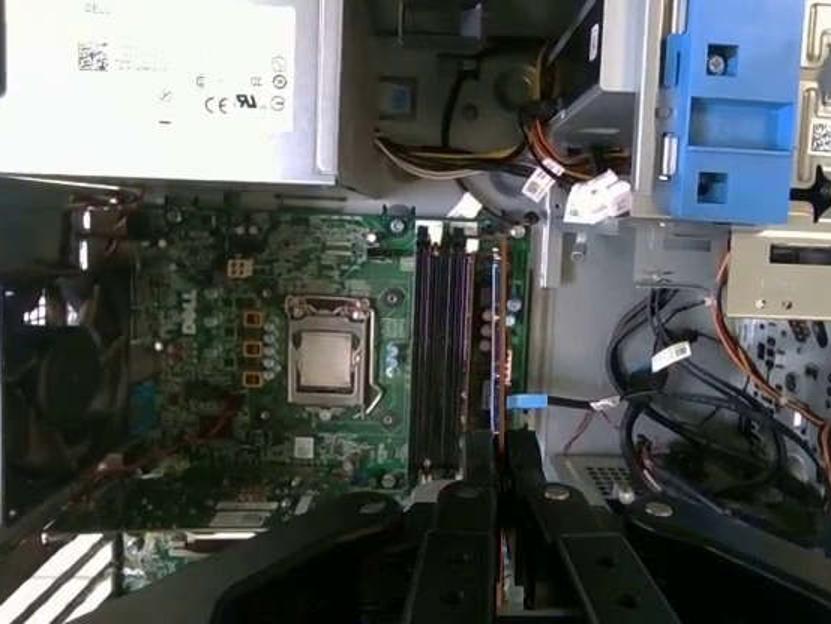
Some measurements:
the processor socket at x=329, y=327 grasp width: 5 centimetres
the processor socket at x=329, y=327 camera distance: 35 centimetres
